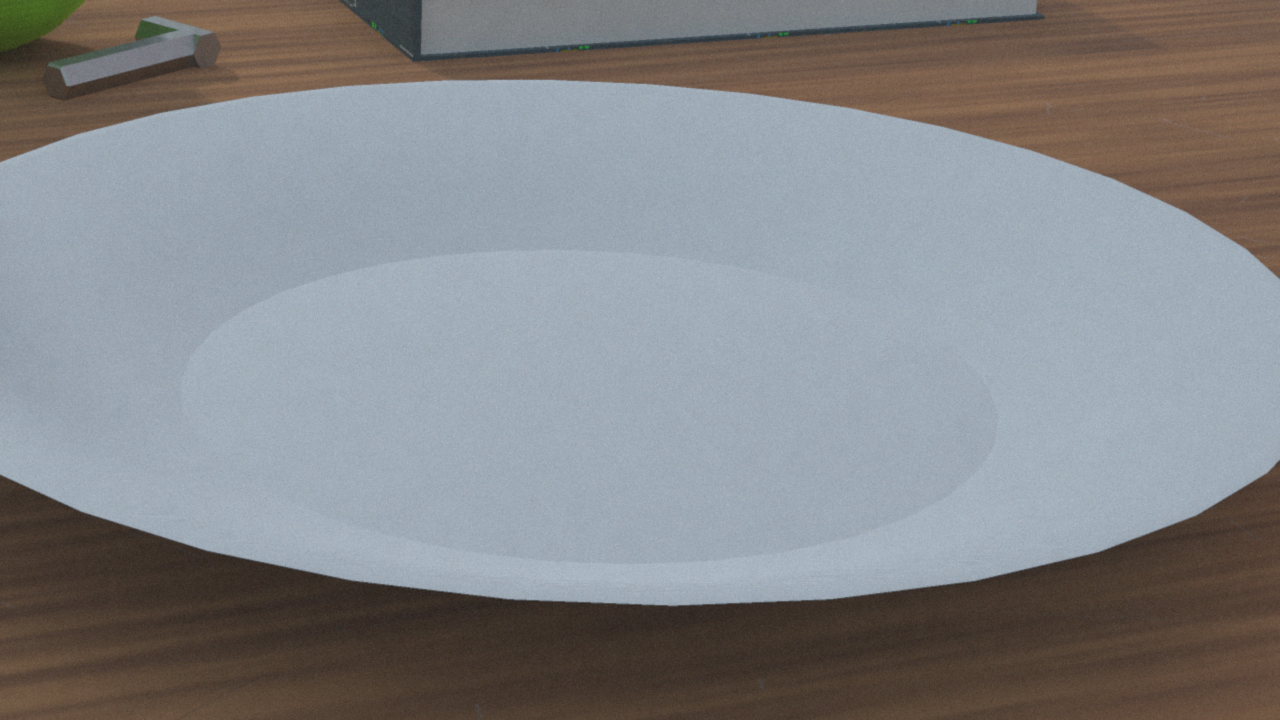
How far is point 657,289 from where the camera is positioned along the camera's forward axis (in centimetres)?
52.0

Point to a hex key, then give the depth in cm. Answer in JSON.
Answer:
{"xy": [133, 59], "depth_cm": 63.6}

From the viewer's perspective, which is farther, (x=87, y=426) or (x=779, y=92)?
(x=779, y=92)

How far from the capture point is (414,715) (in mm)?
376

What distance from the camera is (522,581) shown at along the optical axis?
1.245 ft

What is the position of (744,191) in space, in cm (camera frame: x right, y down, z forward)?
(2.0, -3.2, 55.1)

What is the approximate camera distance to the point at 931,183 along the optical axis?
544 mm

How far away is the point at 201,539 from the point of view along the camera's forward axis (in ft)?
1.217

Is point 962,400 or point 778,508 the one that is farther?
point 962,400

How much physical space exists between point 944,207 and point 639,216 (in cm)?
5.8

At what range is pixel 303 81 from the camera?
646 millimetres

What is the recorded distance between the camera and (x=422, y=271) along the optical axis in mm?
522

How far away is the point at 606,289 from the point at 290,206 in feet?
0.205

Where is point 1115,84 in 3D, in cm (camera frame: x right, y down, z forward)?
(11.2, -6.5, 67.6)

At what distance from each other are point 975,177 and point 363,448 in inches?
5.96

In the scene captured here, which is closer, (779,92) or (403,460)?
(403,460)

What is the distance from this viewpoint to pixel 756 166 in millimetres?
556

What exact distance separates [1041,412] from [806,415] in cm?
3.8
